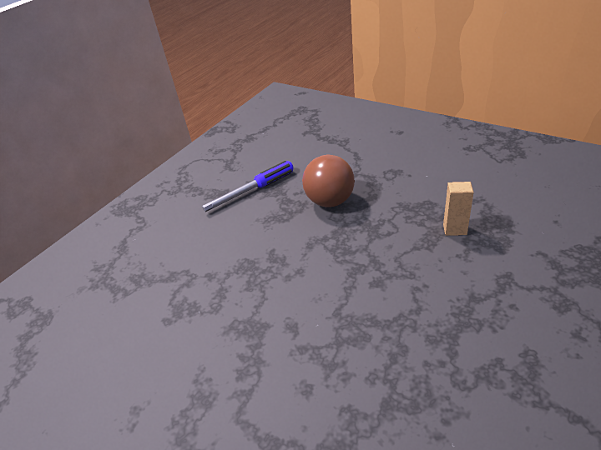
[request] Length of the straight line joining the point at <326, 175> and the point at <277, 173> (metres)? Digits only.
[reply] 0.096
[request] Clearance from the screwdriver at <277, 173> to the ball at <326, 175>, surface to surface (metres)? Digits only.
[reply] 0.045
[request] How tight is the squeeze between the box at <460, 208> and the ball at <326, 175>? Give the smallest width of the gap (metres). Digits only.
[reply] 0.098
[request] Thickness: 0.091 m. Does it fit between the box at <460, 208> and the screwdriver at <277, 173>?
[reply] Yes
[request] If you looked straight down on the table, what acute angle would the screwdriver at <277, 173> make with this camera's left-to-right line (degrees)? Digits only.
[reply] 36
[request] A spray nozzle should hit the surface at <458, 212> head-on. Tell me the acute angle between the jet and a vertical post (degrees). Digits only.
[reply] 90
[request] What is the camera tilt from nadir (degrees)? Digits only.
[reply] 49
